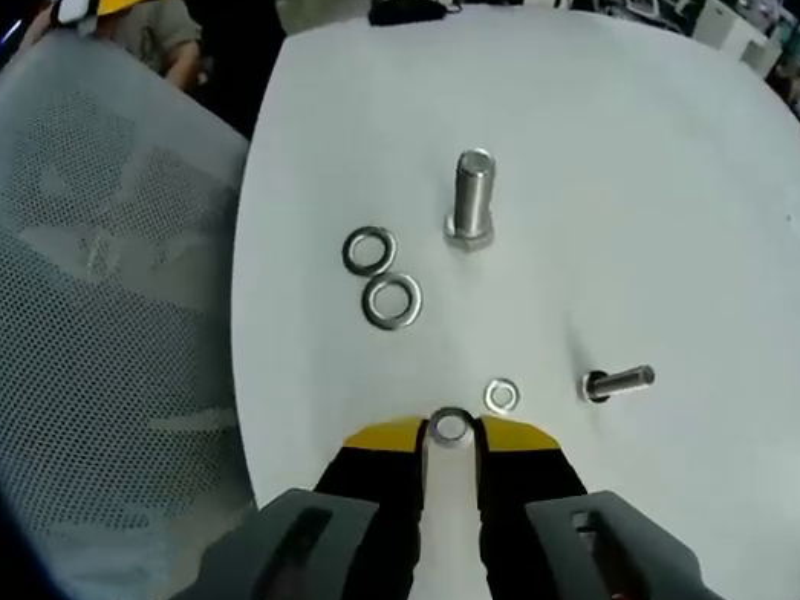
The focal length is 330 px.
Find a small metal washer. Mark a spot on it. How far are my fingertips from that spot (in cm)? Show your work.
Where the fingertips would meet: at (466, 408), depth ≈ 12.8 cm
Small metal washer: at (363, 233), depth ≈ 20.9 cm
Forward = object depth - fingertip depth = 20.9 - 12.8 = 8.1 cm
Right of the fingertips ≈ -6.1 cm
Down from the fingertips ≈ -8.3 cm
Total distance = sqrt(forward^2 + right^2 + down^2) = sqrt(8.1^2 + (-6.1)^2 + (-8.3)^2) = 13.1 cm
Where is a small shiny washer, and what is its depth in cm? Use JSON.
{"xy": [499, 389], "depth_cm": 16.8}
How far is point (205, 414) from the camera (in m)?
0.18
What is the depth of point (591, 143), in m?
0.25
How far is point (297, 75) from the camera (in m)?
0.31
